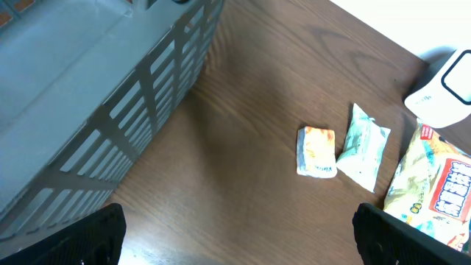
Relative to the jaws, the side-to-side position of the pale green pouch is 18.6 centimeters right.
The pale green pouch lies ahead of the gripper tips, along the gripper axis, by 23.6 centimeters.
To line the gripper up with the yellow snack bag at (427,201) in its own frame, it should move 28.0 centimeters right and 17.0 centimeters down.
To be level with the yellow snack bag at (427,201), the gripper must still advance 19.7 centimeters.
